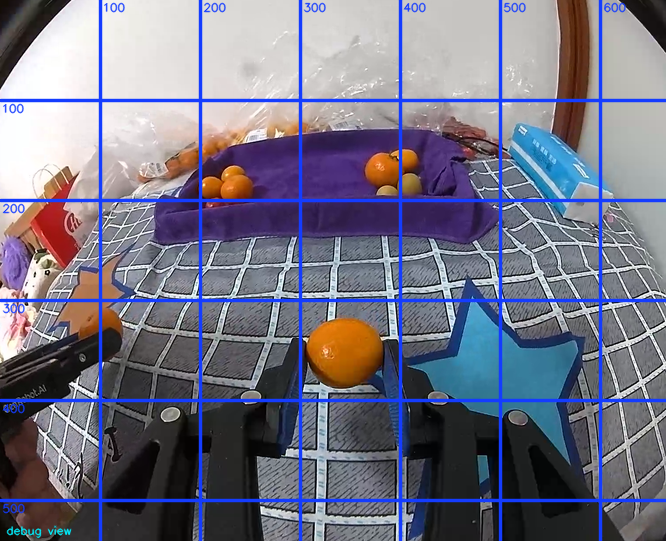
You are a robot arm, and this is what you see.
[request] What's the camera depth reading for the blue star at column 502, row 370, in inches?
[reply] 5.4in
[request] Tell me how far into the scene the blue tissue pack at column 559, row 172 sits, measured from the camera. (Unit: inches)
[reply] 8.6in
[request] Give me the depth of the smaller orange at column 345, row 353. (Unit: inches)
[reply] 4.1in
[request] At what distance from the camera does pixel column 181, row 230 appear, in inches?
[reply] 10.7in
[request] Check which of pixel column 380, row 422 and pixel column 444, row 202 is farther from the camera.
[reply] pixel column 444, row 202
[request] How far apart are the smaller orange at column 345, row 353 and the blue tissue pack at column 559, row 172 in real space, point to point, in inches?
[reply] 12.6in
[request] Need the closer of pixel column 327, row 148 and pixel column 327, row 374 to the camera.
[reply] pixel column 327, row 374
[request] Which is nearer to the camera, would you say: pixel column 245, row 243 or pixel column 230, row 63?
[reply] pixel column 245, row 243
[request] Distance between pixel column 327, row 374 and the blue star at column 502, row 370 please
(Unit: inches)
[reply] 4.5in
